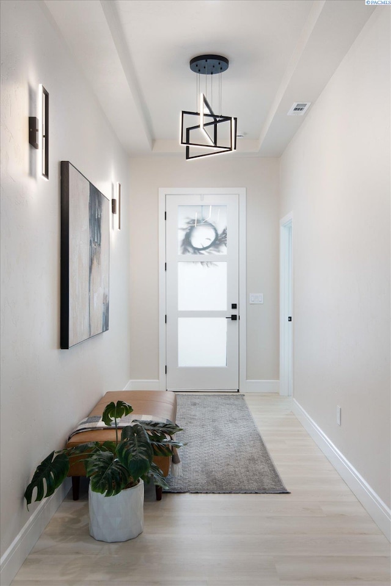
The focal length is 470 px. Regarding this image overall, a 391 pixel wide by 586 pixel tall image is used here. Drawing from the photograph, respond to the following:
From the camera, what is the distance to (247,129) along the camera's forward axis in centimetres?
484

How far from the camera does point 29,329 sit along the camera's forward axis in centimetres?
217

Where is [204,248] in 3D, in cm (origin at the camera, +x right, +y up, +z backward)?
(10, 51, -539)

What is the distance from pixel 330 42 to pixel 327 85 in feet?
1.93

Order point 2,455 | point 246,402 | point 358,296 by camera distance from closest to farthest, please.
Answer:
point 2,455
point 358,296
point 246,402

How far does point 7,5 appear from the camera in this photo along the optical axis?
194 cm

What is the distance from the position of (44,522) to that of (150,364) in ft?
10.1

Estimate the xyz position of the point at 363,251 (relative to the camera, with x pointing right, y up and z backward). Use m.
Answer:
(0.95, 0.23, -2.65)

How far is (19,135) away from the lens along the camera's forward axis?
6.73 ft

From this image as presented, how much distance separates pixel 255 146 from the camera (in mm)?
5156

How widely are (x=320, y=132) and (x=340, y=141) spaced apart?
0.56 metres

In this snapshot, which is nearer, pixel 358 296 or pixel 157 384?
pixel 358 296

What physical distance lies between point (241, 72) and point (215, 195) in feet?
6.36

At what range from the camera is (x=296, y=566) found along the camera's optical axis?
6.67ft

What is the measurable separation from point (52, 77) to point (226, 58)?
1.31 meters

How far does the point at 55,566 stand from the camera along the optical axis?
2.03 m

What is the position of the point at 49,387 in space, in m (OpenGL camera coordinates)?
(-0.77, -0.50, -2.47)

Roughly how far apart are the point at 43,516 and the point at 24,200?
5.10ft

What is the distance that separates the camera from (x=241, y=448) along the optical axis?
3561mm

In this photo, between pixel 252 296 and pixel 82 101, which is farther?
pixel 252 296

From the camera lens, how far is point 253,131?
489 centimetres

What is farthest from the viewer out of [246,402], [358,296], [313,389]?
[246,402]

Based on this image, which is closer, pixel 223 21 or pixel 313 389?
pixel 223 21
